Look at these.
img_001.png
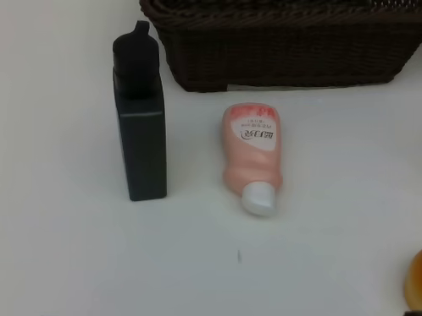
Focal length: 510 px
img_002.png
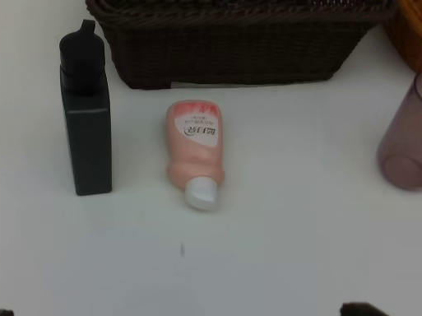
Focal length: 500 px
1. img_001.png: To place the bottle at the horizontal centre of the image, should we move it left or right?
right
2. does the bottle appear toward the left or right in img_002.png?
left
